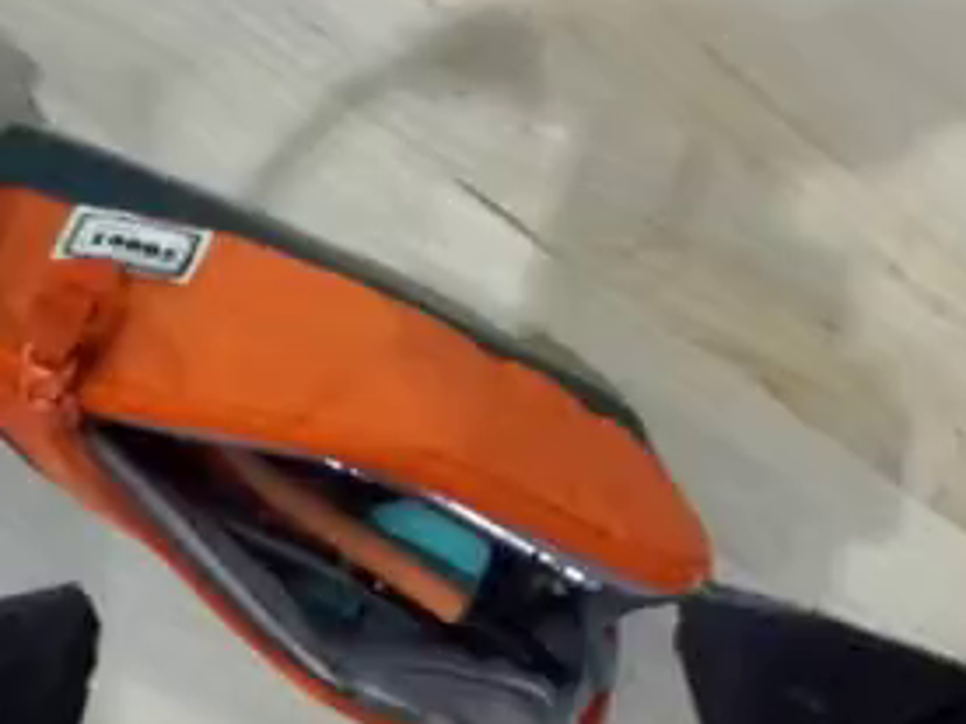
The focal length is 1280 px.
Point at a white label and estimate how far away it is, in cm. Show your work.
Pixel: (159, 250)
Opposite edges: (64, 229), (201, 258)
Size in the image = sqrt((201 - 64)**2 + (258 - 229)**2) = 140 px
Physical size ~ 3.7 cm
Distance from the camera = focal length * physical size / size in the image = 1280 * 3.7 / 140 = 33.8 cm
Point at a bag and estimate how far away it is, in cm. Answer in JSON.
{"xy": [390, 480], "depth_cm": 29.3}
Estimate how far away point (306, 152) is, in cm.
35.7
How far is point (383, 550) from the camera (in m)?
0.344
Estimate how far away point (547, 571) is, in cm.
35.3
